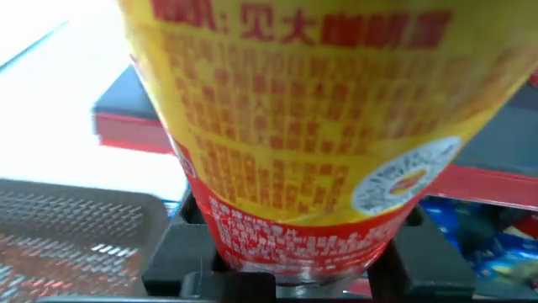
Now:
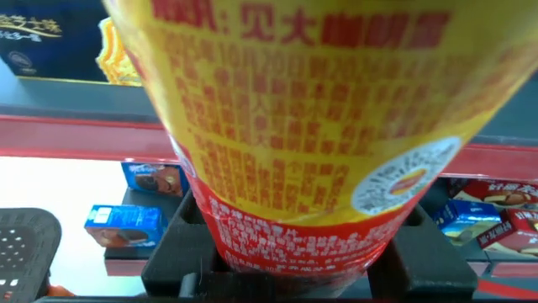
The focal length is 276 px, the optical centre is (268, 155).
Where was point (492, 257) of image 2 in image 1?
out of view
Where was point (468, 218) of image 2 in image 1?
[519, 254]
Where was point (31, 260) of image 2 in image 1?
[150, 235]
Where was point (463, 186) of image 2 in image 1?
[514, 221]
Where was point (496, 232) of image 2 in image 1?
out of view
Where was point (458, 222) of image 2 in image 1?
[508, 257]
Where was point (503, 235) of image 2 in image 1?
out of view
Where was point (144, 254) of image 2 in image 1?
hidden
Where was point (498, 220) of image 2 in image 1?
out of view
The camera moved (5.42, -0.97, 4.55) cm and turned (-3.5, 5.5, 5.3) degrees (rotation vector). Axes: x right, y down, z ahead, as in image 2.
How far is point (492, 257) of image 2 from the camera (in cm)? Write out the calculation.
Same point in image 1: out of view, so can't triangulate
Depth by eye ~ 59.7 cm
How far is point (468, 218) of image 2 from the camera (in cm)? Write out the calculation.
Same point in image 1: (519, 254)
Lens distortion: small
Without the rotation = (519, 254) rotated by (3.5, -5.5, -5.3) degrees = (477, 209)
Shift in x = 477 - 468 = 9 px, too small to triangulate
Depth by eye ~ 52.3 cm
